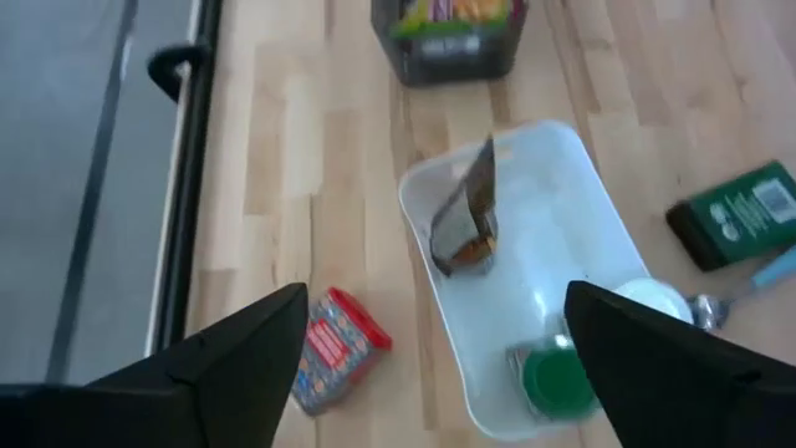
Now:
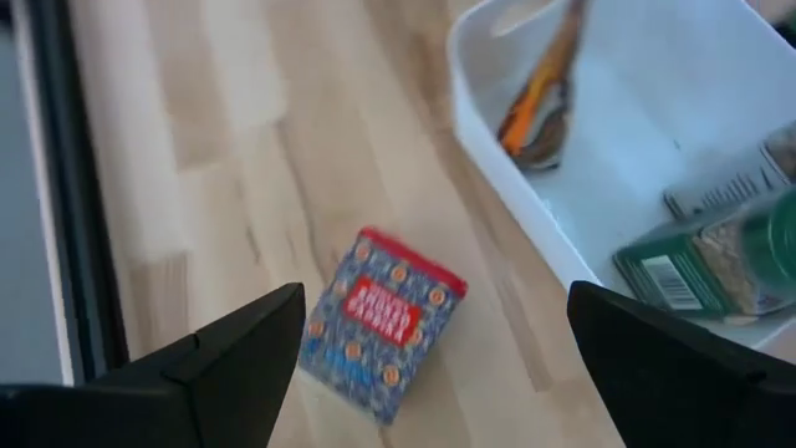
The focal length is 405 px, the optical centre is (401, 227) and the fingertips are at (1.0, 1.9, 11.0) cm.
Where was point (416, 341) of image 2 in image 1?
[340, 368]
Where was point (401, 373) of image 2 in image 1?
[325, 386]
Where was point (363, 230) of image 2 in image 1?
[330, 289]
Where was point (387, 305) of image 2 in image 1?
[330, 340]
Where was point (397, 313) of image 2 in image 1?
[334, 346]
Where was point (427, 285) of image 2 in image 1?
[355, 334]
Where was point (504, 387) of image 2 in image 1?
[404, 420]
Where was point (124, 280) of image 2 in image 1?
[195, 280]
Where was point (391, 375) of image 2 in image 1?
[319, 385]
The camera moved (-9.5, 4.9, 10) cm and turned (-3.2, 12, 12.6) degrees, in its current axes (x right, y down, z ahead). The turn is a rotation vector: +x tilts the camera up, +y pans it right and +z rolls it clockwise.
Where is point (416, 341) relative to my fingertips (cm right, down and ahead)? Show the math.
In image 1: (340, 368)
Lens distortion: small
With the camera's turn undone = (340, 368) rotated by (3.2, -12, -12.6) degrees = (283, 369)
Disparity in x = 283 - 416 = -133 px
Pixels from centre = 283 - 401 = -118 px
Depth = (focal length · move right - pixels from centre · move ahead) / disparity = (405 · (-9.5) - (-118) · 10) / (-133) = (-3847.5 - (-1180)) / (-133) = -2667.5 / (-133) = 20.1 cm
Right of the camera = (x - centre x) · depth / focal length = (416 - 401) · 20.1 / 405 = 0.7 cm
Down from the camera = (y - centre y) · depth / focal length = (341 - 227) · 20.1 / 405 = 5.7 cm
Offset = (right, down, depth) - fingertips = (0.7, 5.7, 20.1) - (1.0, 1.9, 11.0) = (-0.3, 3.8, 9.1) cm
Between the fingers? no
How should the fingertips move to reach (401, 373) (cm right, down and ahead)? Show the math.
In image 1: (325, 386)
Lens distortion: small
With the camera's turn undone = (325, 386) rotated by (3.2, -12, -12.6) degrees = (272, 391)
Disparity in x = 272 - 401 = -129 px
Pixels from centre = 272 - 401 = -129 px
Depth = (focal length · move right - pixels from centre · move ahead) / disparity = (405 · (-9.5) - (-129) · 10) / (-129) = (-3847.5 - (-1290)) / (-129) = -2557.5 / (-129) = 19.8 cm
Right of the camera = (x - centre x) · depth / focal length = (401 - 401) · 19.8 / 405 = 0.0 cm
Down from the camera = (y - centre y) · depth / focal length = (373 - 227) · 19.8 / 405 = 7.1 cm
Offset = (right, down, depth) - fingertips = (0.0, 7.1, 19.8) - (1.0, 1.9, 11.0) = (-1.0, 5.2, 8.8) cm
Between the fingers? no
